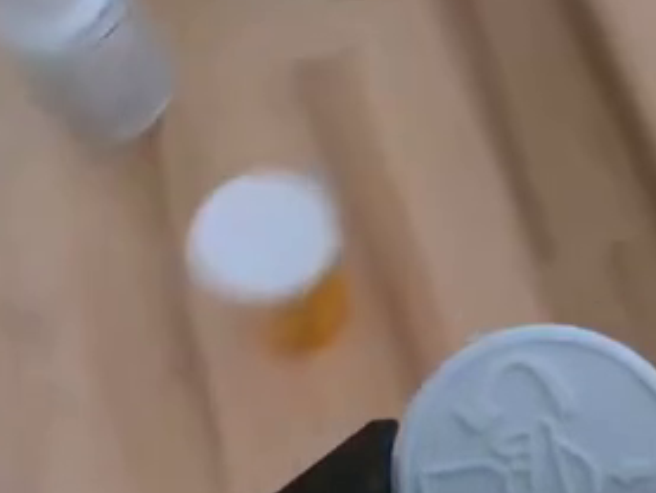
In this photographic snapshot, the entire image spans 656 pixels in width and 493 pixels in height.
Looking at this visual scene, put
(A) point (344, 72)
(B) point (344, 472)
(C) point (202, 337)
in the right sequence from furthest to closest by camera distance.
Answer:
(A) point (344, 72) → (C) point (202, 337) → (B) point (344, 472)

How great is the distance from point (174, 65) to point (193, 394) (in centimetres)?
15.6

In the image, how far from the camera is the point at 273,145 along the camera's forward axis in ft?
1.148

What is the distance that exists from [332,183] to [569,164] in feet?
0.337

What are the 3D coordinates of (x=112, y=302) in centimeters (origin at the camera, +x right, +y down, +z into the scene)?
(-8.4, 2.3, 32.7)

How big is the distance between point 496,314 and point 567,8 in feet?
0.525

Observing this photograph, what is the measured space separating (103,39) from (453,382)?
0.256 metres

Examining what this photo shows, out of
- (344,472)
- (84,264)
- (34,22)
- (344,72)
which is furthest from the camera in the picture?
(344,72)

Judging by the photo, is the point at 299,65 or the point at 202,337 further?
the point at 299,65

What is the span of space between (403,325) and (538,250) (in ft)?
0.213

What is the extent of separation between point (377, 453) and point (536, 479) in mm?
19

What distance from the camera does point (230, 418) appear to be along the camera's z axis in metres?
0.299

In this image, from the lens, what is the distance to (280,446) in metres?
0.292

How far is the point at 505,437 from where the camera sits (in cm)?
8.9

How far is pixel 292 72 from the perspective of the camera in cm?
36.6

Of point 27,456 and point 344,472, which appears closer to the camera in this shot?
point 344,472

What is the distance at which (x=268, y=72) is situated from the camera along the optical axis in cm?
36.7

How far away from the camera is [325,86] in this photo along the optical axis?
0.360 m

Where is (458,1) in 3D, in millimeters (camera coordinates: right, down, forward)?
(63, -116, 372)

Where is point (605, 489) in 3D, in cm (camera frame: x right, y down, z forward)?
(3.3, 2.9, 8.5)

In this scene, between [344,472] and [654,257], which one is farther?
[654,257]

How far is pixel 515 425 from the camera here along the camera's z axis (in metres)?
0.089

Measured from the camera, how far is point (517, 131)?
13.29 inches
